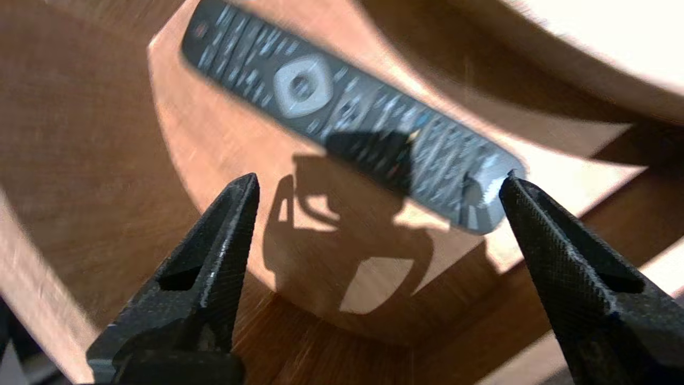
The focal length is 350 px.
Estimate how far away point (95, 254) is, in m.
0.142
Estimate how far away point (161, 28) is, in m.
0.221
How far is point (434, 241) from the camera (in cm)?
20.4
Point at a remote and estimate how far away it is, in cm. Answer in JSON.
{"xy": [347, 112], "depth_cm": 19.6}
